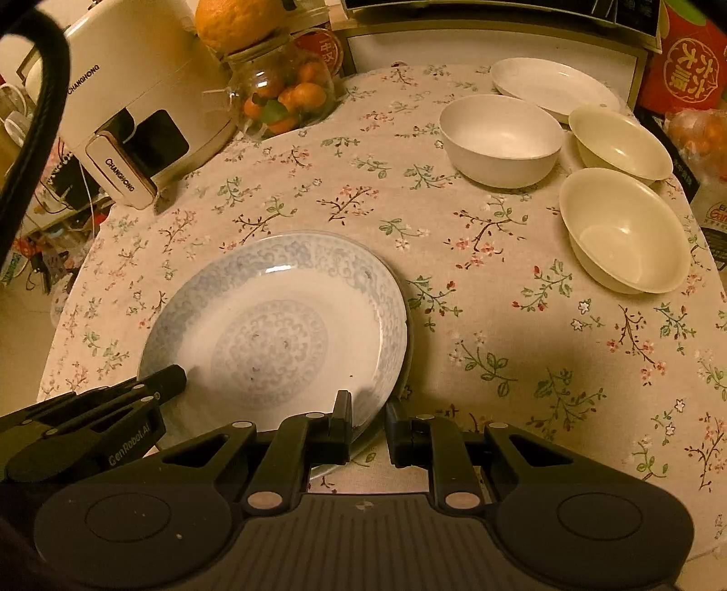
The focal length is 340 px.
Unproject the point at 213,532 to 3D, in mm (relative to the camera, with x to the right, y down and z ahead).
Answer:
(-25, 35, 43)

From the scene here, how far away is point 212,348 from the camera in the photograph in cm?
18.9

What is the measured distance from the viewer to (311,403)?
0.164m

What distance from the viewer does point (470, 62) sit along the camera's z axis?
0.355 metres

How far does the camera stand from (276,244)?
19.9 cm

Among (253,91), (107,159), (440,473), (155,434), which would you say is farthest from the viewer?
(253,91)

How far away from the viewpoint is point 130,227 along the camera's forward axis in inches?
13.30

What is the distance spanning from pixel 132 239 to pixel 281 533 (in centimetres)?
39.5

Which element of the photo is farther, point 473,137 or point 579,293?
point 473,137

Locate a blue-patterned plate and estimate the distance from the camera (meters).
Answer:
(272, 336), 0.187 meters

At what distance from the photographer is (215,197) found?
30.6 cm

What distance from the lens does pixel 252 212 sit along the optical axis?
11.04 inches

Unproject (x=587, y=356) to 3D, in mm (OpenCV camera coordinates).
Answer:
(136, 22, 174)

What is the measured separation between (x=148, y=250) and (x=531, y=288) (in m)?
0.362

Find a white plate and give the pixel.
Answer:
[554, 86]

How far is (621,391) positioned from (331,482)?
182 millimetres

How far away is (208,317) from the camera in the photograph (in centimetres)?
19.8

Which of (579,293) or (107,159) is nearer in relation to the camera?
(579,293)

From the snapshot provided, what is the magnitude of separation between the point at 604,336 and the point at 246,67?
407 mm

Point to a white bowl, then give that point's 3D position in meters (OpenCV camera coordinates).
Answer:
(500, 136), at (0.124, -0.170, 0.261)
